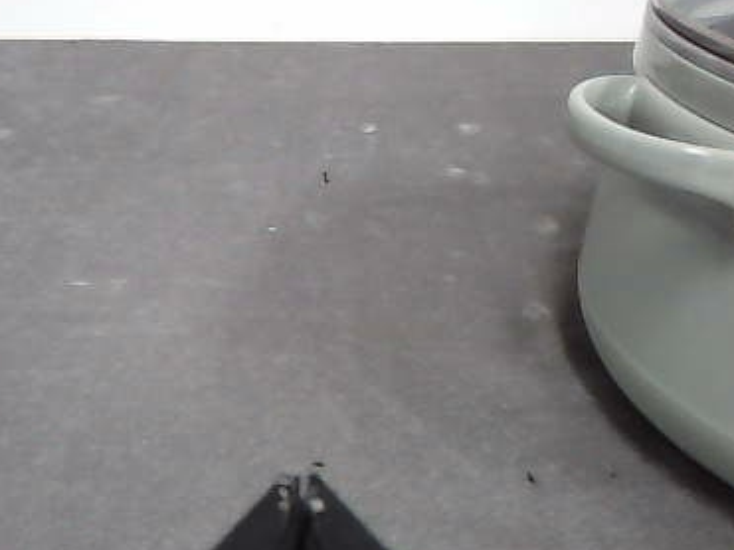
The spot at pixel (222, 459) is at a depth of 31 cm.
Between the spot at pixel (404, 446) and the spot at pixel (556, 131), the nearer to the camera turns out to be the spot at pixel (404, 446).
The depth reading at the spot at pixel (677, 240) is 28 cm.
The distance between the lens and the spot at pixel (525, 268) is 43 cm.
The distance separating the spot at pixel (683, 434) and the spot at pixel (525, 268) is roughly 15 cm.
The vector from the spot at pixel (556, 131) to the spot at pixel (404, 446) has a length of 33 cm.
